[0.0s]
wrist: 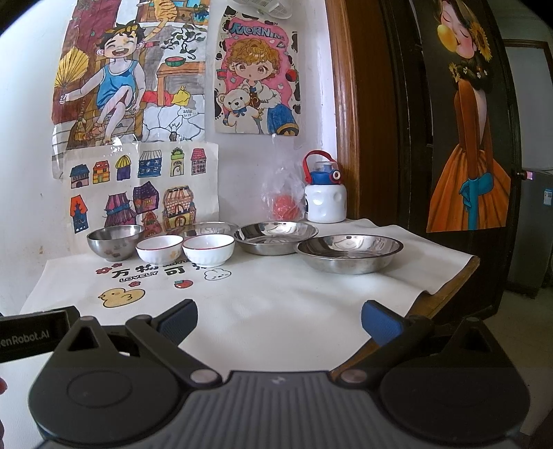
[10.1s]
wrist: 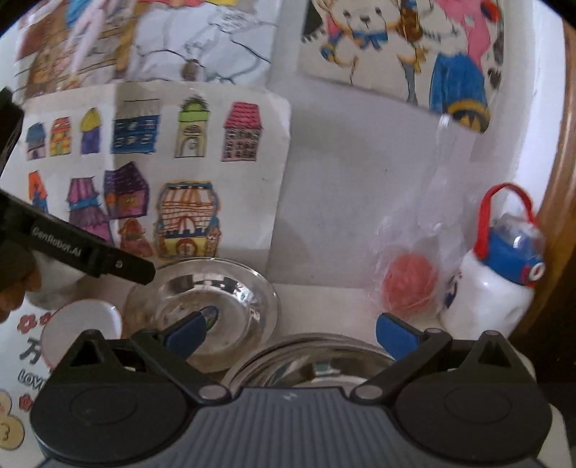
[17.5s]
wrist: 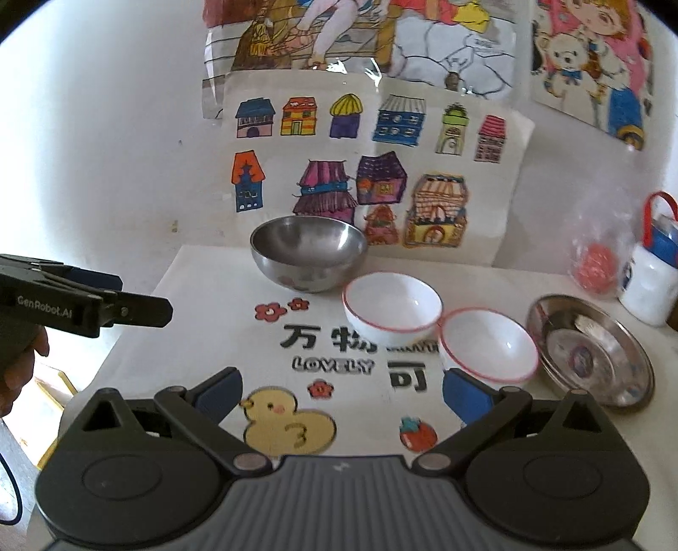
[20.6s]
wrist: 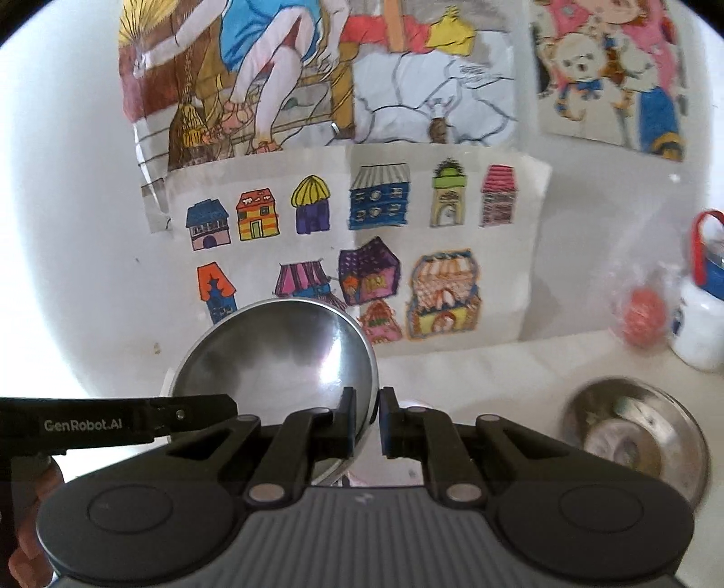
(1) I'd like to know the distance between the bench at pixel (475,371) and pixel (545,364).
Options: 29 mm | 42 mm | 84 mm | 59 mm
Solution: 84 mm
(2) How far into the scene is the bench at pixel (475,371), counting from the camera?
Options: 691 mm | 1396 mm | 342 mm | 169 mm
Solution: 342 mm
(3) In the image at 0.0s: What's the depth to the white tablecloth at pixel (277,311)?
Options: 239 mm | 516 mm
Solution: 239 mm
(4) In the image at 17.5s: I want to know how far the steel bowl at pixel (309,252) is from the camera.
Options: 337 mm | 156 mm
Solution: 337 mm
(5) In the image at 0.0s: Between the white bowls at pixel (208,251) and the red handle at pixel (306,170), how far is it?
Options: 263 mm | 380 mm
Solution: 380 mm
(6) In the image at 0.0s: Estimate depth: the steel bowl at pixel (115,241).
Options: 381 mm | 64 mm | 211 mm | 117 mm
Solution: 381 mm
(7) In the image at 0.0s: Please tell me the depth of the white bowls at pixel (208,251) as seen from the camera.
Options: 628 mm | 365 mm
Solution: 365 mm
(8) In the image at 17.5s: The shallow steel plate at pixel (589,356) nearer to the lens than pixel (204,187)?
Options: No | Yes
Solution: Yes
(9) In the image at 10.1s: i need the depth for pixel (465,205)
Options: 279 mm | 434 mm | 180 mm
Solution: 279 mm
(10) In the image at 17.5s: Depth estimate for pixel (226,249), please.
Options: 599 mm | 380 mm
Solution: 380 mm
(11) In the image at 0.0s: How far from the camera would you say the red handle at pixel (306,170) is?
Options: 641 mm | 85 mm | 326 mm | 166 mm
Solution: 641 mm
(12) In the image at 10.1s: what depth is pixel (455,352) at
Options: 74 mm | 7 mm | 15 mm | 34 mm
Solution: 74 mm
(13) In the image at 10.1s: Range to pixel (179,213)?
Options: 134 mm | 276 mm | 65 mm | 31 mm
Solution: 276 mm
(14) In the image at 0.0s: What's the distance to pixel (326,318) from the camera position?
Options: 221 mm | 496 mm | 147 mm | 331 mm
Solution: 221 mm
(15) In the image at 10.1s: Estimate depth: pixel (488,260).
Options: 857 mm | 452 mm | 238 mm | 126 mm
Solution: 238 mm
